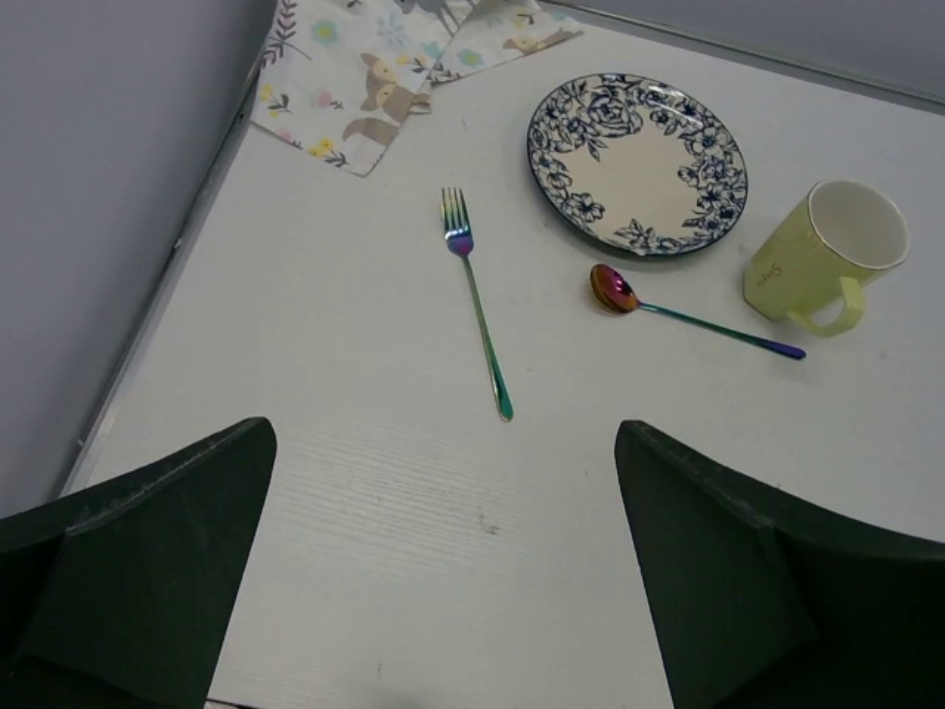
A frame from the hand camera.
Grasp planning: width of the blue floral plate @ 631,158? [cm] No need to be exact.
21 cm
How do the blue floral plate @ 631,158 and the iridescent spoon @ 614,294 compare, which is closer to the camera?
The iridescent spoon
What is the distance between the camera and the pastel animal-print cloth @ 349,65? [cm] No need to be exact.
56 cm
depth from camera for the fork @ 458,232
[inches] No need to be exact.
20 in
